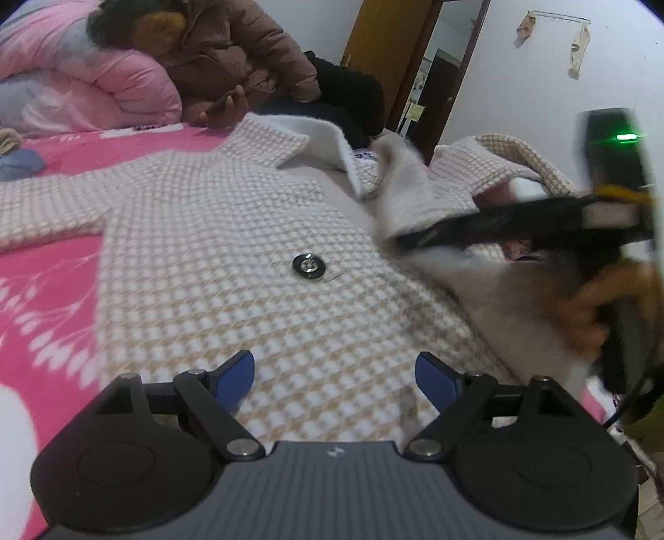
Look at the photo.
Give your best guess for how wide the black button is. I need it in millimetres. Roughly is fine. Write numbers in words.
=> Twenty-eight millimetres
How far back from the lens is the checked coat? I need it in millimetres. Roughly is fine. Write numbers in words.
=> Two hundred twenty-four millimetres
Where along the depth axis is the person, counting from the camera? I need it in millimetres. Roughly is fine. Write numbers in words.
=> Six hundred fifteen millimetres
depth of the black button
I need it in millimetres. Roughly is fine. Write numbers in words.
=> Two hundred fifty-one millimetres
